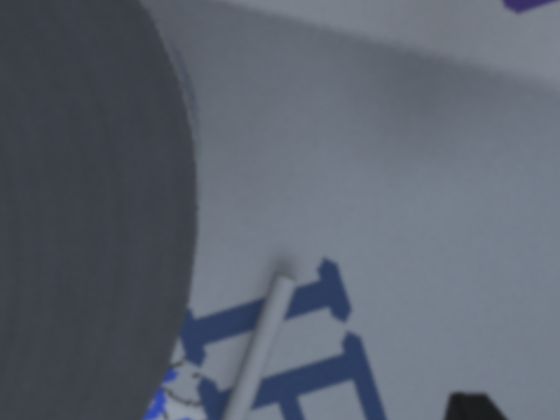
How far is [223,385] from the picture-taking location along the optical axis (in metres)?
0.181

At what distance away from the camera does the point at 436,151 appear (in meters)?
0.179

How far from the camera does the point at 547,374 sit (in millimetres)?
185

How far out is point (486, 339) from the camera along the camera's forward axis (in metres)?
0.183

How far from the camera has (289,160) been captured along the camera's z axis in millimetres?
178

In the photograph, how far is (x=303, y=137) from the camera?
0.177m

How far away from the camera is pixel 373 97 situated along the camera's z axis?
0.177 metres

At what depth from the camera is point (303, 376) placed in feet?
0.598

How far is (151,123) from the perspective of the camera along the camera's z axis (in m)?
0.071
